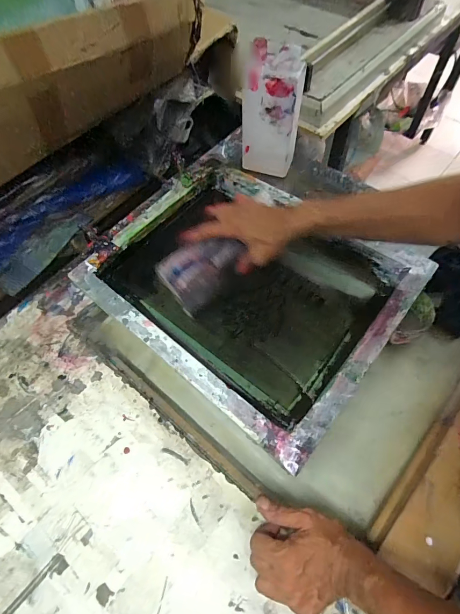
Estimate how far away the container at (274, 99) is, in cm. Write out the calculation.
Edge pixels: (280, 44), (261, 174)
Real span ≈ 23.2 cm
Apparent span = √((280 - 261)² + (174 - 44)²) = 131 px
Focal length ≈ 350 px
Distance from the camera = focal length · real span / apparent span = 350 · 23.2 / 131 = 62.0 cm
